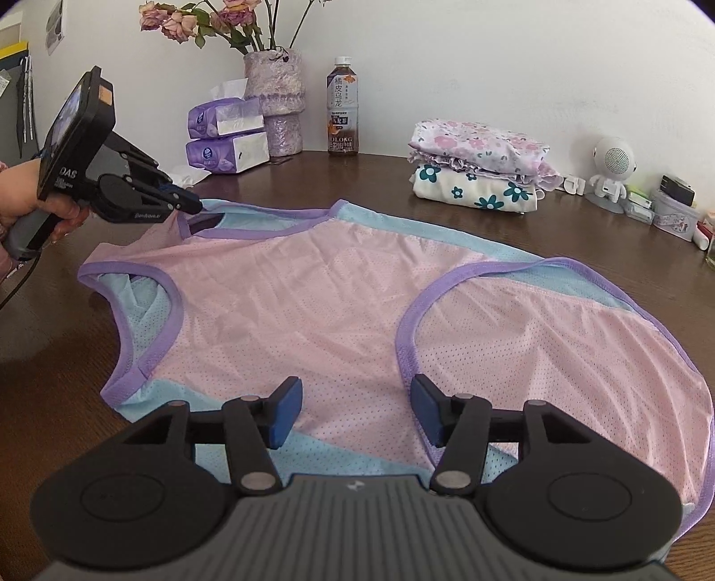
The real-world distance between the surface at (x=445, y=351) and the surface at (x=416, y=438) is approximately 6cm.
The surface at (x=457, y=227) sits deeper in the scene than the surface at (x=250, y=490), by 29cm.
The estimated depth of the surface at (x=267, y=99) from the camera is 56cm.
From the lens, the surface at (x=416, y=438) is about 15cm away.
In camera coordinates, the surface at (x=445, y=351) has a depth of 19cm.
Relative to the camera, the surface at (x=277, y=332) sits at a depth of 21cm.
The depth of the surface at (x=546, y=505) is 4cm.
